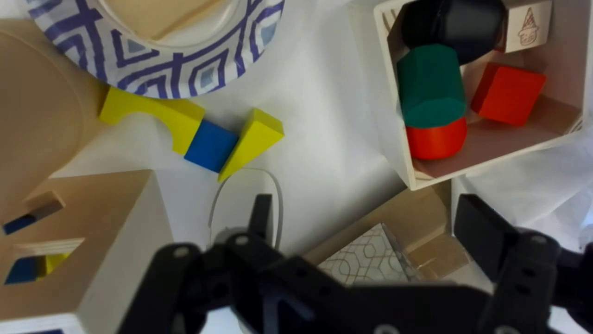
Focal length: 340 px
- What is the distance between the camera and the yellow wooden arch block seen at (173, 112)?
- ~230 mm
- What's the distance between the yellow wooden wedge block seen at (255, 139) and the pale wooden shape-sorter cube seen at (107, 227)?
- ~110 mm
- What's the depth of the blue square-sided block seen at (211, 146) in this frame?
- ~256 mm
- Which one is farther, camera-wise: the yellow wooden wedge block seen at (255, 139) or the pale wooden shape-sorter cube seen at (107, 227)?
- the yellow wooden wedge block
